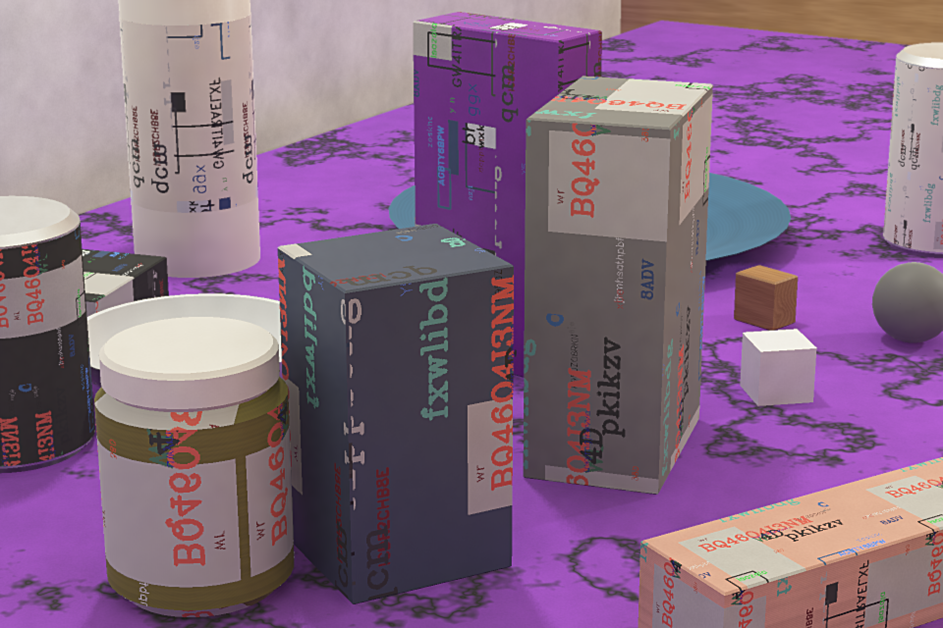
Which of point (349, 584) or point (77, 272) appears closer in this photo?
point (349, 584)

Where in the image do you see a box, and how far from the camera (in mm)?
[399, 407], 687 mm

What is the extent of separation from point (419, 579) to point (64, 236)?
0.228 m

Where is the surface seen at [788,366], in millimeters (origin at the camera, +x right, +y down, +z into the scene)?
(153, 25, 893)

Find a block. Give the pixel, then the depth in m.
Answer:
(765, 297), 0.998 m

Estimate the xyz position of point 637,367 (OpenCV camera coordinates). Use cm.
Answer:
(7.1, 2.3, 78.3)

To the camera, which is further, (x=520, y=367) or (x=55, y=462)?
(x=520, y=367)

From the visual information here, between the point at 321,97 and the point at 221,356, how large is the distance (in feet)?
2.863

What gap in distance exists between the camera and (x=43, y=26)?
1243 millimetres

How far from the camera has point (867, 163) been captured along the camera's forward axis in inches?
53.23

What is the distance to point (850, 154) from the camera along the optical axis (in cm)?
137.7

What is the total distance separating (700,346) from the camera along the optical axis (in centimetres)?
86.5

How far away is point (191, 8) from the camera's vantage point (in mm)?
1043

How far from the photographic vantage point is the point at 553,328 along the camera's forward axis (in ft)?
2.589

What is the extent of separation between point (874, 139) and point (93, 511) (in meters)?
0.822

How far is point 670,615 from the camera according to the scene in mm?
660

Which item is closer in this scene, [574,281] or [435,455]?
[435,455]

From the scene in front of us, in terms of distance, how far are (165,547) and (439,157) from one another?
0.316 m

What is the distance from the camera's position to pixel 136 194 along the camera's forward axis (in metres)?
1.094
